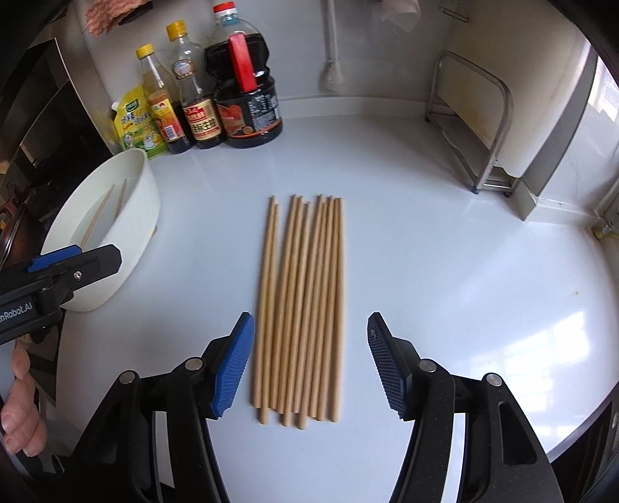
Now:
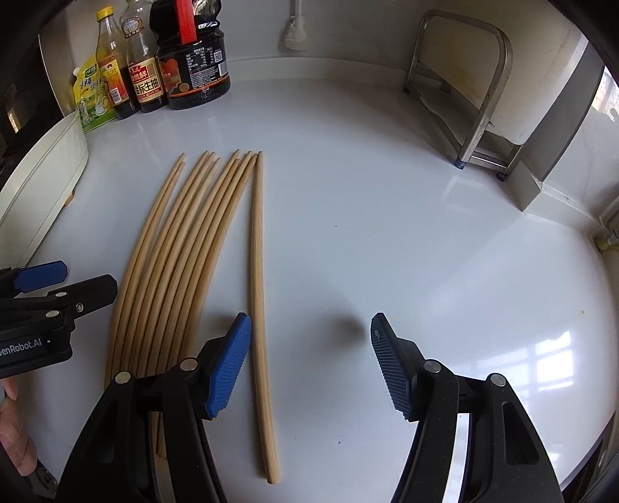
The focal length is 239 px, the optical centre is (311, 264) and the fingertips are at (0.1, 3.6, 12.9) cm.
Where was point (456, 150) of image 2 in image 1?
[472, 180]
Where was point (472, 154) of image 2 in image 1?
[484, 182]
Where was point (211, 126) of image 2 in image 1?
[269, 164]
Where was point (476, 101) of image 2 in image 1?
[486, 141]
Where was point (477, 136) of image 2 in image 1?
[487, 170]
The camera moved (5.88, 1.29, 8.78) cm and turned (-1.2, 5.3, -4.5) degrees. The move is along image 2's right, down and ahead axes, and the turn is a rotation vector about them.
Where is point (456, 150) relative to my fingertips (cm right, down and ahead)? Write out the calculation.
Same point in image 1: (472, 180)
Lens distortion: too large to triangulate
Estimated depth ≈ 20.0 cm
Right of the camera ≈ 15.6 cm
Down from the camera ≈ -12.2 cm
Offset = (right, down, depth) - fingertips = (15.6, -12.2, 20.0) - (0.1, 3.6, 12.9) = (15.5, -15.8, 7.1) cm
If I closed now, would that point be between the fingertips? no
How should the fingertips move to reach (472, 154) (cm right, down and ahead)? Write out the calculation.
Same point in image 1: (484, 182)
Lens distortion: too large to triangulate
Estimated depth ≈ 18.8 cm
Right of the camera ≈ 16.9 cm
Down from the camera ≈ -11.5 cm
Offset = (right, down, depth) - fingertips = (16.9, -11.5, 18.8) - (0.1, 3.6, 12.9) = (16.8, -15.1, 5.9) cm
If I closed now, would that point be between the fingertips? no
